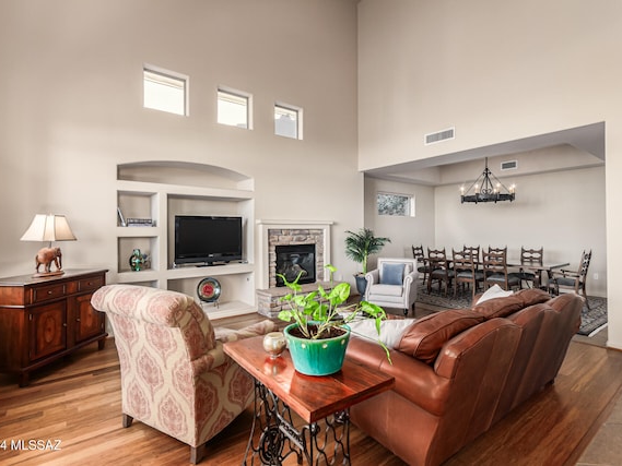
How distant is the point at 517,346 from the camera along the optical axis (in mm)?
2027

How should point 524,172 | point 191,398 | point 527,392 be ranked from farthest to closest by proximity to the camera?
point 524,172 > point 527,392 > point 191,398

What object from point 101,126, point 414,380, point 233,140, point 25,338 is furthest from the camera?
point 233,140

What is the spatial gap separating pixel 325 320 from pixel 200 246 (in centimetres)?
417

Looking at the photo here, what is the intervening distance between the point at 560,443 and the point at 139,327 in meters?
2.79

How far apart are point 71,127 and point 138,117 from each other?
81 cm

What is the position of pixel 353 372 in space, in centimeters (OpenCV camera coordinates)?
(20, 64, 152)

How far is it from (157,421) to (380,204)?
735 centimetres

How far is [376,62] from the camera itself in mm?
6874

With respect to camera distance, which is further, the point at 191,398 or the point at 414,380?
the point at 191,398

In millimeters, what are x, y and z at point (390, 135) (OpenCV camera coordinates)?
(1577, -1915, 6538)

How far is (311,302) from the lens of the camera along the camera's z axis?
62.7 inches

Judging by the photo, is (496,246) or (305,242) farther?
(496,246)

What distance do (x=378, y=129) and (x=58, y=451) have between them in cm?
655

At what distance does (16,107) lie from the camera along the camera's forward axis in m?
3.91

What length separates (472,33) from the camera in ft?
17.4

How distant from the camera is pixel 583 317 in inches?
200

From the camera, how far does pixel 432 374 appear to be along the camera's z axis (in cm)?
165

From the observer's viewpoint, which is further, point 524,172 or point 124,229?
point 524,172

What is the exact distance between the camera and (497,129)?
16.2ft

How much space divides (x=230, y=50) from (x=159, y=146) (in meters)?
2.09

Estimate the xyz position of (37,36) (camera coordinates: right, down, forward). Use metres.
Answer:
(-3.25, -2.34, 4.04)

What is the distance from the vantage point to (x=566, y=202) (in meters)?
7.26
